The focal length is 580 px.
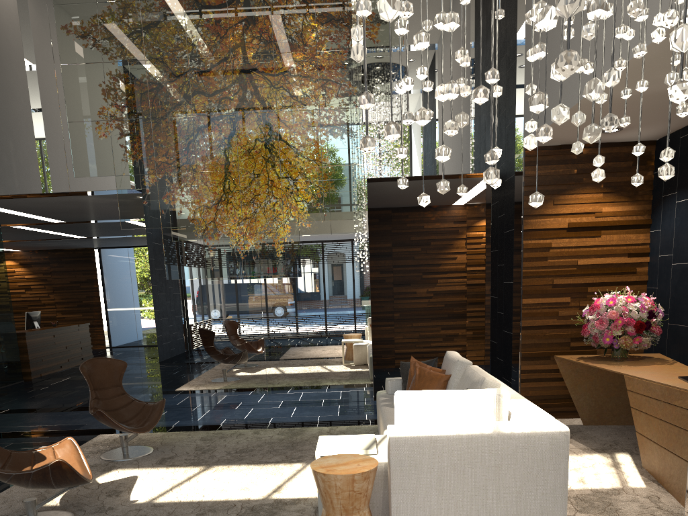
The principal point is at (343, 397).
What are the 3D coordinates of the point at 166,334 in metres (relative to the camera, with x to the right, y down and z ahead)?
(-2.31, -0.82, 7.56)

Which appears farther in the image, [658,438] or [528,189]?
[528,189]

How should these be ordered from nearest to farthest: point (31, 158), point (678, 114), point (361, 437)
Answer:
point (678, 114)
point (361, 437)
point (31, 158)

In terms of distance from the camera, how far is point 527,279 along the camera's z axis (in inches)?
236

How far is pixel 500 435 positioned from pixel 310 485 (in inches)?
68.3

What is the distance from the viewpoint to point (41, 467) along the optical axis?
11.7 feet

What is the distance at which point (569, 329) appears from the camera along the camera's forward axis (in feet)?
20.0

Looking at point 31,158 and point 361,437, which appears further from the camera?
point 31,158

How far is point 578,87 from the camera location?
4.34 m

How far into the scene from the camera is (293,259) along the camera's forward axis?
24.1ft

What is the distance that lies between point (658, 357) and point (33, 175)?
7.43 meters

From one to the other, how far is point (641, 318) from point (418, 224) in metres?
5.52

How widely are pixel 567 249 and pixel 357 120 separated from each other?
2.58 meters

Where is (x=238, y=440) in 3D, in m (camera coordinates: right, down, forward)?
(-1.08, 0.44, 5.92)

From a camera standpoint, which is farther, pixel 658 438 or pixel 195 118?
pixel 195 118

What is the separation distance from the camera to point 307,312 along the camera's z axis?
7.47 meters

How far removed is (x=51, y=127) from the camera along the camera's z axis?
7.10 metres

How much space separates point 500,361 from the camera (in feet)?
23.0

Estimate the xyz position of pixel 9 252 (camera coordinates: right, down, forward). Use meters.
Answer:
(-9.26, -4.01, 16.02)

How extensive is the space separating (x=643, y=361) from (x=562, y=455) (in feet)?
8.16

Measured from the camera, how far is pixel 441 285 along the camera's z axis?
10.2 meters

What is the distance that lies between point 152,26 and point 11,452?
470cm

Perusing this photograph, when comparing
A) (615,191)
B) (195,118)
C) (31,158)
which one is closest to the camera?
(615,191)
